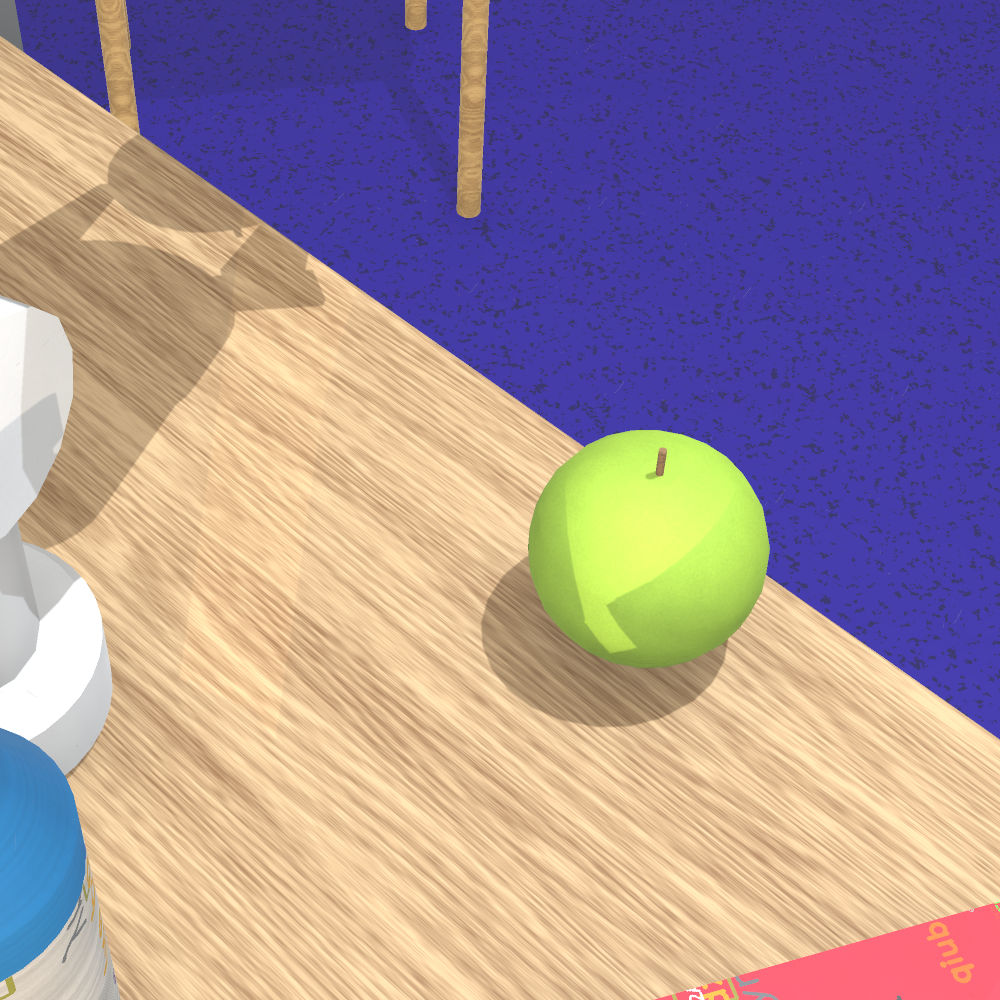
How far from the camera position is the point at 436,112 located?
92.39 inches

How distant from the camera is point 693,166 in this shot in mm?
2296

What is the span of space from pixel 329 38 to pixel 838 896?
2.034 m

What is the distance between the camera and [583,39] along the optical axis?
2463 millimetres

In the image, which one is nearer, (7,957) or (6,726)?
(7,957)

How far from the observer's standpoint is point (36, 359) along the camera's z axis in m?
0.488

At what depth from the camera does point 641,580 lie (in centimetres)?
56.8

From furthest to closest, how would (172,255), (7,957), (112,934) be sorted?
1. (172,255)
2. (112,934)
3. (7,957)

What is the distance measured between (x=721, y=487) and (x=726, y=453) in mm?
1409

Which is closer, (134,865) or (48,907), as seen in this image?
(48,907)

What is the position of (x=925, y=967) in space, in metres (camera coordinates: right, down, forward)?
(0.118, 0.129, 0.525)

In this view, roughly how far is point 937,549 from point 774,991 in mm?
1433

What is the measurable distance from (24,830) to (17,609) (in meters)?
0.135

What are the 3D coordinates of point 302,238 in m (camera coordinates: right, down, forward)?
(-0.227, -0.300, 2.179)

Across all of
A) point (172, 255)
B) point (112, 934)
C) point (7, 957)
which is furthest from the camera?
point (172, 255)

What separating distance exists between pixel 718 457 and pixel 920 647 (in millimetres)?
1279

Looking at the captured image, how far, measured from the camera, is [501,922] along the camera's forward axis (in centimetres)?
55.3

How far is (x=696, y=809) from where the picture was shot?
0.581 metres

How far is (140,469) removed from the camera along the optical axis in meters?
0.666

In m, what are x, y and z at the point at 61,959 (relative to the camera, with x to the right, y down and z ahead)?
(-0.103, 0.108, 0.447)

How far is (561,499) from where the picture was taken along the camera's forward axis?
0.585 m

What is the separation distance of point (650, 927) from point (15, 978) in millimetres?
196
